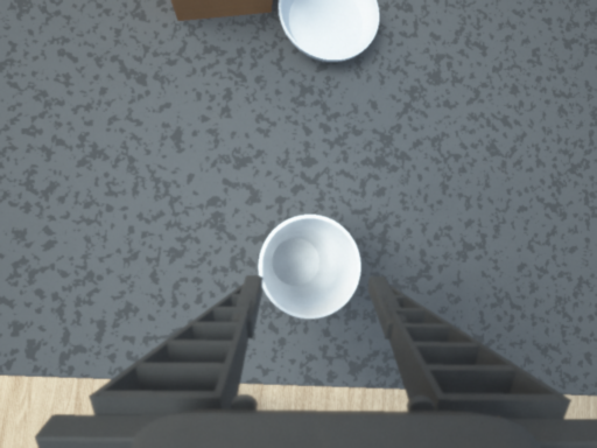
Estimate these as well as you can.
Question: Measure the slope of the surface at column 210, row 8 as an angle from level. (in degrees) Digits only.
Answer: 90

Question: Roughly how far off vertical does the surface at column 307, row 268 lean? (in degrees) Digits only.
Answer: 90

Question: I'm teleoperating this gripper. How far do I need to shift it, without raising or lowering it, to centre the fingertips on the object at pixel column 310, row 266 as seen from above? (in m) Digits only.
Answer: 0.006

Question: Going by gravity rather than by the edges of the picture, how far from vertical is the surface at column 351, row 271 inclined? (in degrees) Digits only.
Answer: 3

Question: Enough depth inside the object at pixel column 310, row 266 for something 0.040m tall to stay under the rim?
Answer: yep

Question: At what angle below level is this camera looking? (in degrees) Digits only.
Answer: 81

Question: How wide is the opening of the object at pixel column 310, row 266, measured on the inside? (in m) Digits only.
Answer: 0.045

